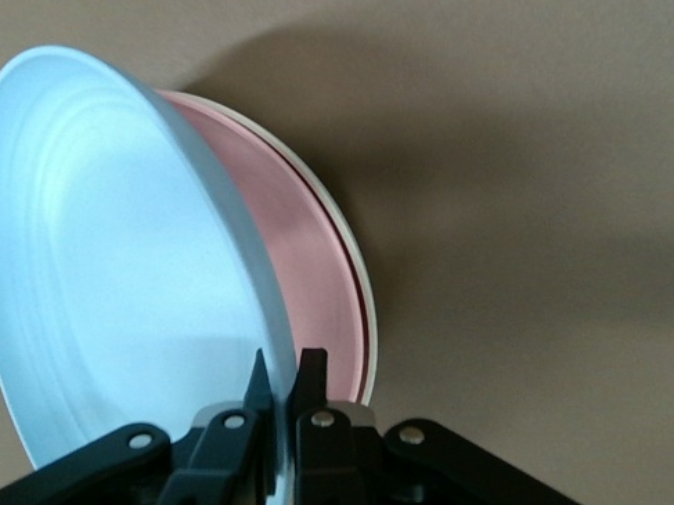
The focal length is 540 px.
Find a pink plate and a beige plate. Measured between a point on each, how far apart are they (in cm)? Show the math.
Pink plate: at (310, 264), depth ≈ 20.2 cm
Beige plate: at (361, 278), depth ≈ 20.0 cm
Gap in the image plane ≈ 2.0 cm
Depth gap = 20.2 - 20.0 = 0.2 cm
Straight-line distance = sqrt(gap in the image plane^2 + depth gap^2) = sqrt(2.0^2 + 0.2^2) = 2.0 cm
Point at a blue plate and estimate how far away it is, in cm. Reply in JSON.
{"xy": [103, 264], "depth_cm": 22.2}
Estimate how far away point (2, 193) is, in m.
0.22
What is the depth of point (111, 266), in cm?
22.0
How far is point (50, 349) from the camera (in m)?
0.24
